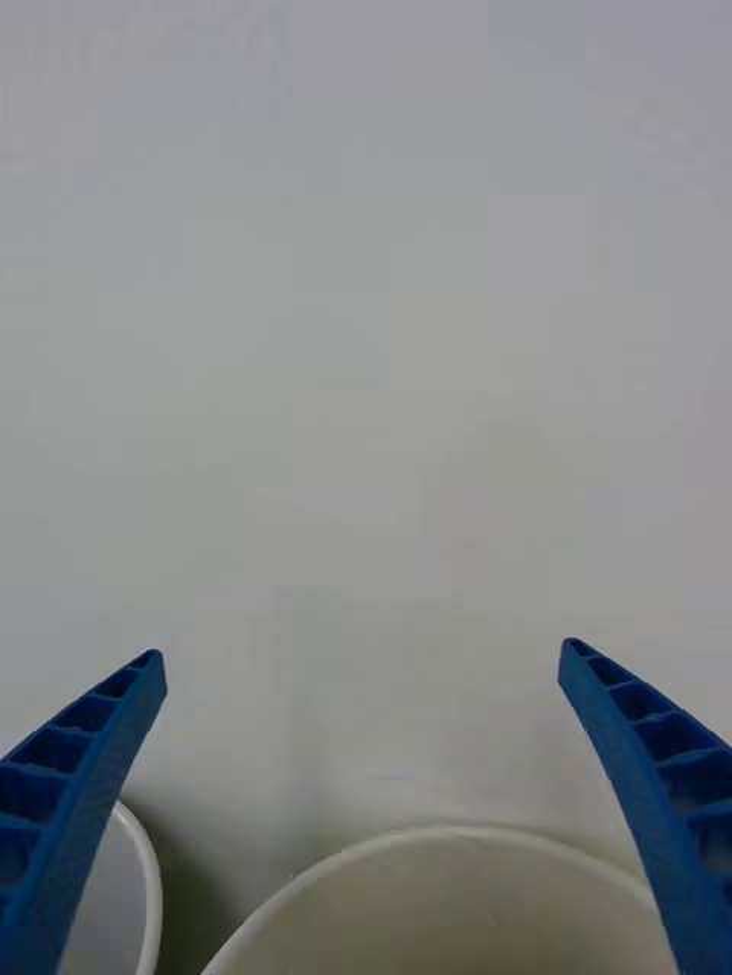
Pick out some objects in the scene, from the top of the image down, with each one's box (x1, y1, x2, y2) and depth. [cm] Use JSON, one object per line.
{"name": "white bowl", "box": [61, 803, 162, 975], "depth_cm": 27.1}
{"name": "white bowl", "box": [204, 827, 677, 975], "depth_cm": 25.7}

